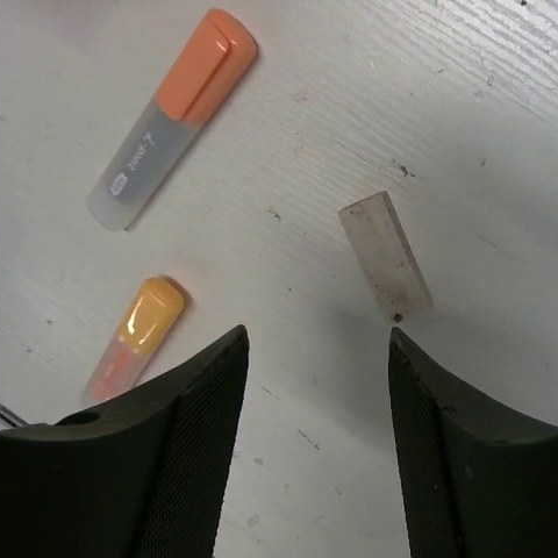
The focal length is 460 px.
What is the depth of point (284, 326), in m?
0.229
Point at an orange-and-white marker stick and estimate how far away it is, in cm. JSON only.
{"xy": [217, 52], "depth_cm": 17.4}
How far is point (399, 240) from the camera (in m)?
0.184
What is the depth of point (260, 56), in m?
0.185
